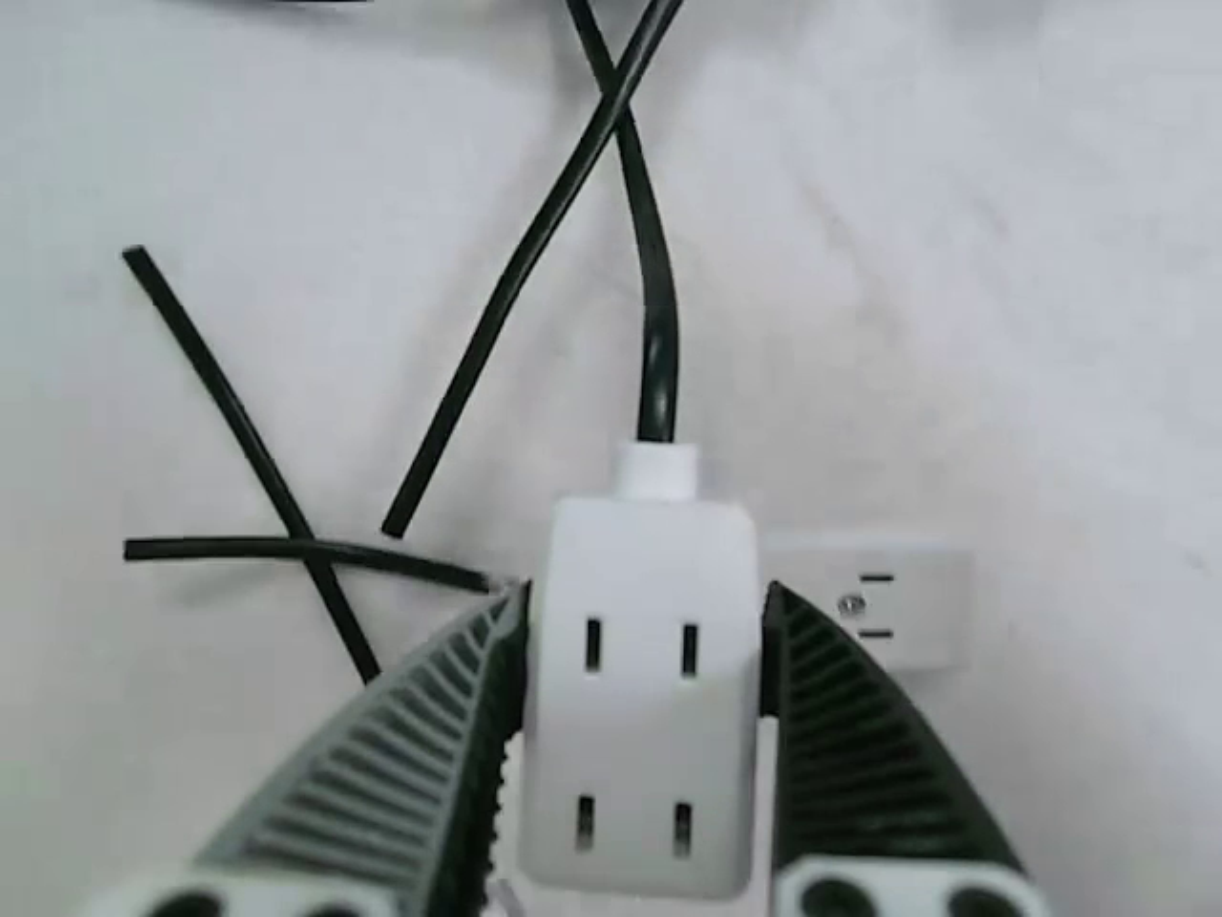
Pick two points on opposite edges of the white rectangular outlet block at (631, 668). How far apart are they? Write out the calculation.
True size ~ 3.0 cm
Endpoints: (530, 664), (759, 675)
Apparent size = sqrt((759 - 530)**2 + (675 - 664)**2) = 229 px
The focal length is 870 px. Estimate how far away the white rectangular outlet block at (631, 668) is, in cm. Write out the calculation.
Depth = focal length * true size / apparent size = 870 * 3.0 / 229 = 11.4 cm
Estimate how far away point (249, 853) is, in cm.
8.3
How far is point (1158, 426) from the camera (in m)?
0.169
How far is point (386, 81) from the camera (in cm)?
16.0
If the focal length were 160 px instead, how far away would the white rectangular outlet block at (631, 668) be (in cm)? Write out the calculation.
Depth = focal length * true size / apparent size = 160 * 3.0 / 229 = 2.1 cm
